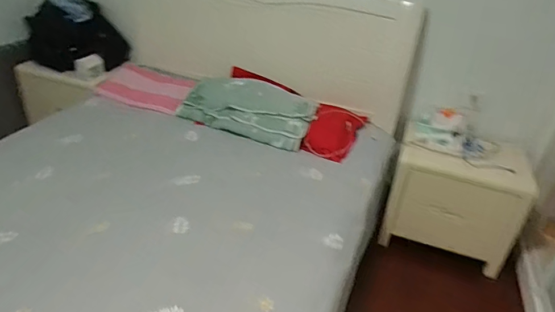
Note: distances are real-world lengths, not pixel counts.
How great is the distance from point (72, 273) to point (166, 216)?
358 mm

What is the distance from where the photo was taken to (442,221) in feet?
6.061

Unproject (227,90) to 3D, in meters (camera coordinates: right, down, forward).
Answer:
(-0.235, -0.310, 1.923)

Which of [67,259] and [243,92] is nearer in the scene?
[67,259]

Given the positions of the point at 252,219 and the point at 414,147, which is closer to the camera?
the point at 252,219

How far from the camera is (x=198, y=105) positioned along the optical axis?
189.6cm

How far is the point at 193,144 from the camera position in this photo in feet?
5.774

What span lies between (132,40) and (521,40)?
1.962 m

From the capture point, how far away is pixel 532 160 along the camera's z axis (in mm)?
2045

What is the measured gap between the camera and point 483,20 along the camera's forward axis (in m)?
2.014

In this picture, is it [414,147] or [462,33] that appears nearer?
[414,147]

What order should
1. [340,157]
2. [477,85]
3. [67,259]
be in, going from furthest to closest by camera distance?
[477,85] > [340,157] > [67,259]

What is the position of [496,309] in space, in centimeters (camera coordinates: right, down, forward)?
(95.7, 66.9, 178.0)

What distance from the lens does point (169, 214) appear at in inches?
57.69

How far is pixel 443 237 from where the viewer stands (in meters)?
1.859

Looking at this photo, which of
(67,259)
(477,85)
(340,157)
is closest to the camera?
(67,259)

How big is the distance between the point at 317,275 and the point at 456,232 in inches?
37.04

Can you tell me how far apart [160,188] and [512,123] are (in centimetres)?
172.6

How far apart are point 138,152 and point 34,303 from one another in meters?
0.648

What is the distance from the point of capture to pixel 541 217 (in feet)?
6.645

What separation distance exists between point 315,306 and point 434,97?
1.484m

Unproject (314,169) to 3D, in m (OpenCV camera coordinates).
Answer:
(0.146, 0.053, 1.620)

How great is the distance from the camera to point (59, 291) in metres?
1.376
